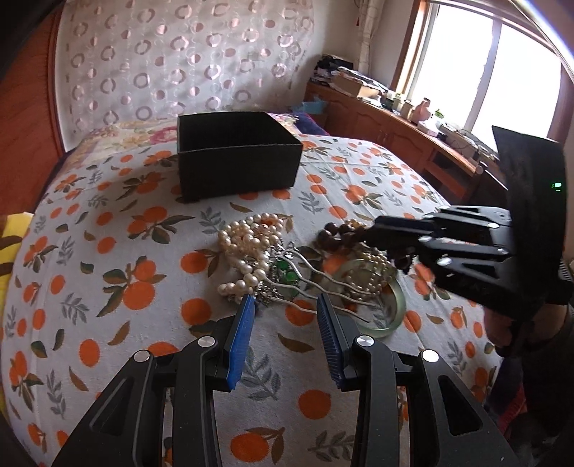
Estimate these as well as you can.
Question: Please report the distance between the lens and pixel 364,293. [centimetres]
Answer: ~17.2 centimetres

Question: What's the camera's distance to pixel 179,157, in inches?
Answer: ~6.6 inches

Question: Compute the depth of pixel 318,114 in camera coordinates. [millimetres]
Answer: ~1715 millimetres

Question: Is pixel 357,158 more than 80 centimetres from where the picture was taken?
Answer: no

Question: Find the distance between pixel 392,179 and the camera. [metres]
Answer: ~0.340 metres

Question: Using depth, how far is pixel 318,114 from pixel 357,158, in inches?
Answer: ~66.5 inches

